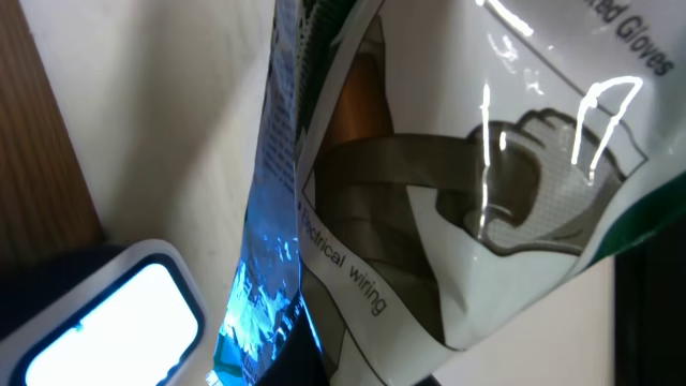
Q1. Camera distance of the spot at (x=198, y=276) in cm?
A1. 26.7 cm

Q2. The spot at (x=41, y=248) or the spot at (x=378, y=307): which one is farther away from the camera?
A2. the spot at (x=41, y=248)

Q3. What's the z-distance of the spot at (x=147, y=255) from the camera in cm?
A3. 18.9 cm

Q4. How far is the spot at (x=200, y=168) from where the picture was taken in cm?
A4. 24.3 cm

Q5. depth from camera for the spot at (x=541, y=356)
Report lengths in cm.
A5. 25.3 cm

Q6. How far does the camera sit from the spot at (x=93, y=105) in cm?
A6. 23.9 cm

Q7. Roughly how far is the spot at (x=378, y=307) from the spot at (x=147, y=255) in the actual scene in cm?
A7. 16.7 cm

